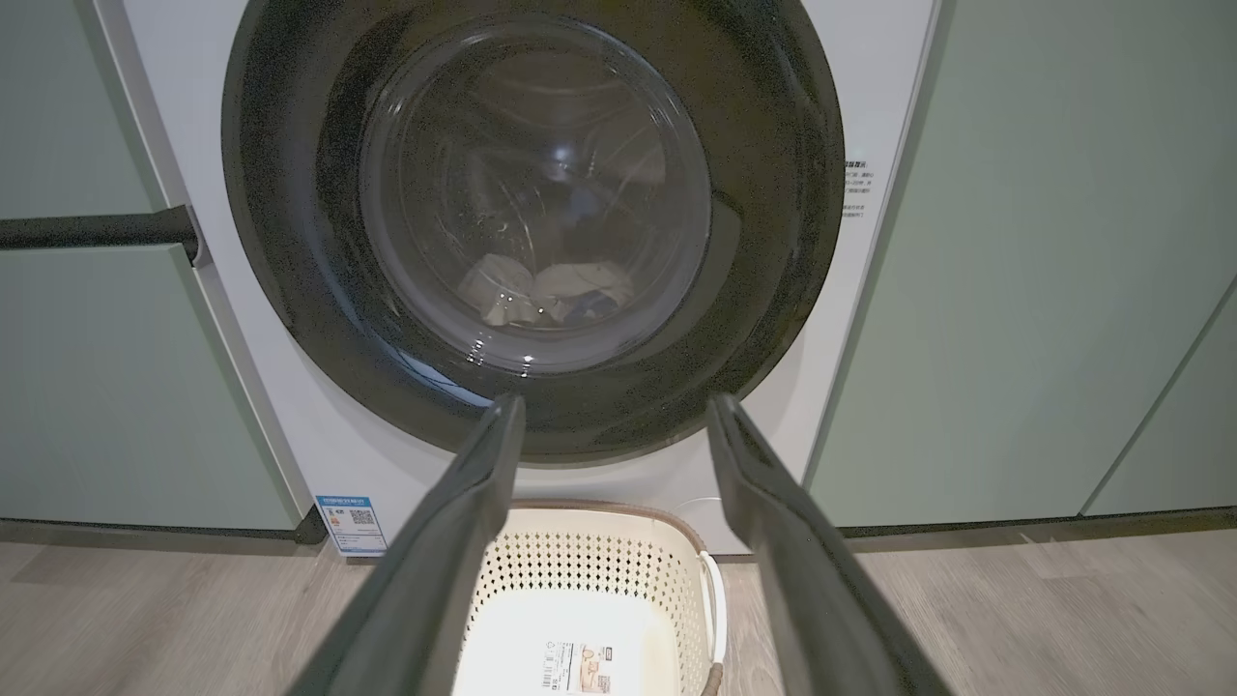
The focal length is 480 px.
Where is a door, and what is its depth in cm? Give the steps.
Position in the image: (289, 242)
Edge pixels: (238, 233), (837, 233)
Size in the image = 837 - 238 = 599 px
True size ≈ 47.0 cm
Depth = focal length · true size / size in the image = 480 · 47.0 / 599 = 37.7 cm
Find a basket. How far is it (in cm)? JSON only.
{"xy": [590, 580], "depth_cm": 60.2}
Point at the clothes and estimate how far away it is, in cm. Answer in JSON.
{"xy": [545, 289], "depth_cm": 46.5}
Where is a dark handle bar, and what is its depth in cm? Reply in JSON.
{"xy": [97, 230], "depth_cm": 40.1}
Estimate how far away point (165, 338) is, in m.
0.454
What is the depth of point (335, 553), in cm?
68.0
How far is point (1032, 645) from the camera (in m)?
0.566
